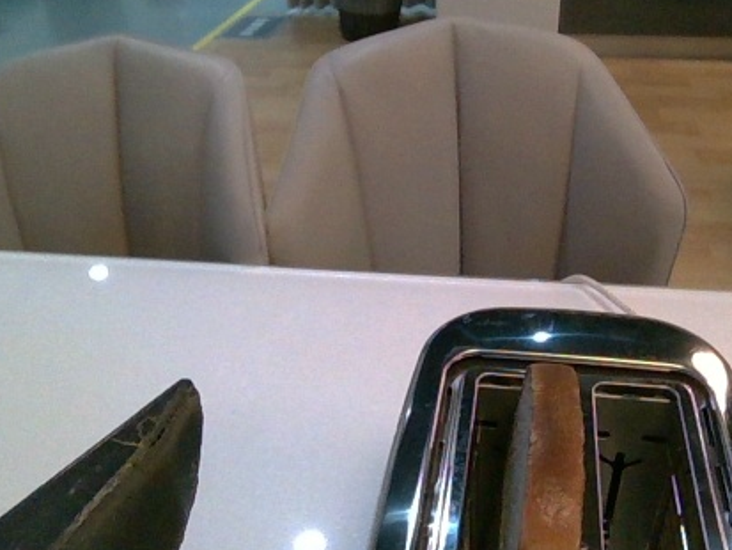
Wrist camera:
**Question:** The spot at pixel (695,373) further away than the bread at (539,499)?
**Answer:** Yes

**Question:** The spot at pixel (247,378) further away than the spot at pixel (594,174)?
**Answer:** No

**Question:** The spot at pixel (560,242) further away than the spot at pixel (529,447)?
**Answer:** Yes

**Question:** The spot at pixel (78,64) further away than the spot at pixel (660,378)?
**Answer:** Yes

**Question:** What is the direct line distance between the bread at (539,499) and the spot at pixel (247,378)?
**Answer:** 17 inches

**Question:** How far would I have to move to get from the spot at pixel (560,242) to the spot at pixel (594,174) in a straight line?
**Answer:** 4 inches

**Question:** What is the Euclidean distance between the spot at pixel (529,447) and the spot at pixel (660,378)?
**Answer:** 5 inches

